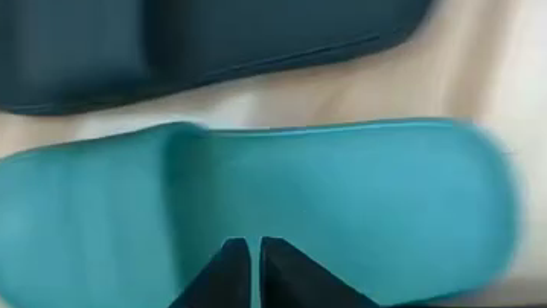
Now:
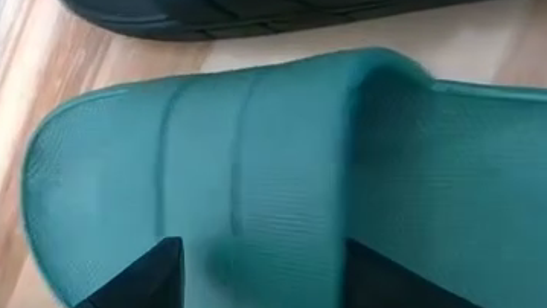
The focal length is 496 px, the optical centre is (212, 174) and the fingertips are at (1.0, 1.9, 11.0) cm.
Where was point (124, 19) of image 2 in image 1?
[24, 107]
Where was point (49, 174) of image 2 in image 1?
out of view
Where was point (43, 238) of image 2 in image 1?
out of view
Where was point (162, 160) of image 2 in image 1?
[70, 199]
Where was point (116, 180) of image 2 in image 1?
[39, 215]
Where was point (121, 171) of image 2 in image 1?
[42, 209]
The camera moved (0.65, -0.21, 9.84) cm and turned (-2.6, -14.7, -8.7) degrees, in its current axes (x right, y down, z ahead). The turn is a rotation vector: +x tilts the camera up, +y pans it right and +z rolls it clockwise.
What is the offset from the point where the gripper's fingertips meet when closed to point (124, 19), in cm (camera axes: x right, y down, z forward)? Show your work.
In image 1: (24, 107)
Lens distortion: small
With the camera's turn undone = (24, 107) rotated by (2.6, 14.7, 8.7) degrees = (171, 71)
Shift in y = 71 − 19 = 52 px
Pixels from centre = 71 − 174 = -103 px
Depth = (focal length × move down − pixels from centre × move ahead) ÷ shift = (496 × (-0.21) − (-103) × 9.84) ÷ 52 = (-104.16 − (-1013.52)) ÷ 52 = 909.36 ÷ 52 = 17.5 cm
Right of the camera = (x − centre x) × depth ÷ focal length = (124 − 212) × 17.5 ÷ 496 = -3.1 cm
Down from the camera = (y − centre y) × depth ÷ focal length = (19 − 174) × 17.5 ÷ 496 = -5.5 cm
From the fingertips = (right, down, depth) − fingertips = (-3.1, -5.5, 17.5) − (1.0, 1.9, 11.0) = (-4.1, -7.4, 6.5) cm
Is that point where the fingertips would close? no
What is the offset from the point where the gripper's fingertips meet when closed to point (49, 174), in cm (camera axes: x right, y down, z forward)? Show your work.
In image 1: out of view, so can't triangulate
Estimated depth ≈ 16.8 cm
Right of the camera = (x − centre x) × depth ÷ focal length = (49 − 212) × 16.8 ÷ 496 = -5.5 cm
Down from the camera = (y − centre y) × depth ÷ focal length = (174 − 174) × 16.8 ÷ 496 = 0.0 cm
From the fingertips = (right, down, depth) − fingertips = (-5.5, 0.0, 16.8) − (1.0, 1.9, 11.0) = (-6.5, -1.9, 5.8) cm
Is that point where the fingertips would close? no
